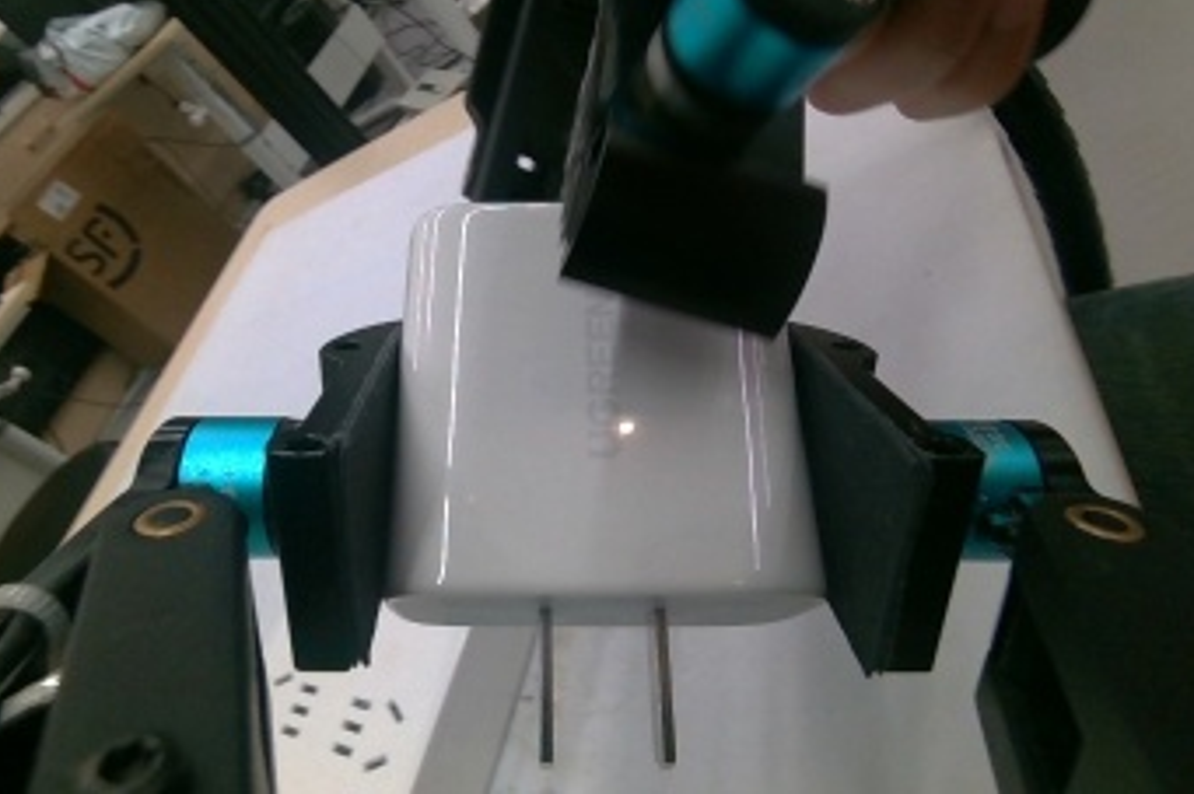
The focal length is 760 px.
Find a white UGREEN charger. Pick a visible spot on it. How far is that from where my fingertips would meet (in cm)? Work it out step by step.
Where the fingertips would meet: pixel (590, 387), depth ≈ 11.2 cm
White UGREEN charger: pixel (600, 505), depth ≈ 8.8 cm
Ahead = object depth - fingertip depth = 8.8 - 11.2 = -2.4 cm
Right of the fingertips ≈ -0.1 cm
Down from the fingertips ≈ 1.3 cm
Distance = √(ahead² + right² + down²) = √((-2.4)² + (-0.1)² + 1.3²) = 2.7 cm
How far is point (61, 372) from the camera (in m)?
2.29
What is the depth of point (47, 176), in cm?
216.1
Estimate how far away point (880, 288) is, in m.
0.24
